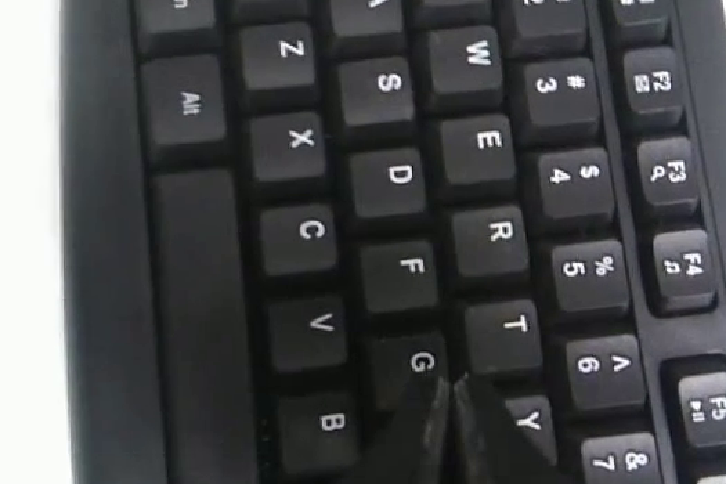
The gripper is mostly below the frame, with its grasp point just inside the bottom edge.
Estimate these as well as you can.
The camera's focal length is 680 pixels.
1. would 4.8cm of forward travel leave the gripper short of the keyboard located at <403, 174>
No
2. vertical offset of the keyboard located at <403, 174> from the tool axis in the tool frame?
4.4cm up
